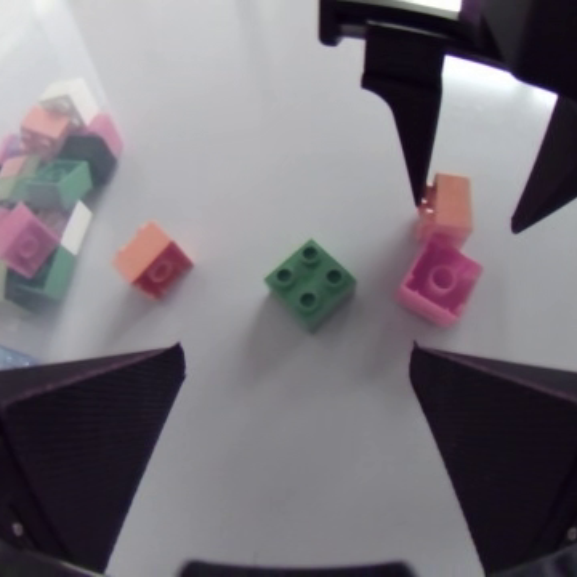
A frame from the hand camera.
**Question:** Which way in the image would the green brick located at <313, 282> need to slide to cover the pink brick located at <436, 287>, left or right?
**Answer:** right

**Question:** If the image were wrongly displayed as its mirror image, which way would one look from the green brick located at <313, 282> to find the pink brick located at <436, 287>, left or right?
**Answer:** left

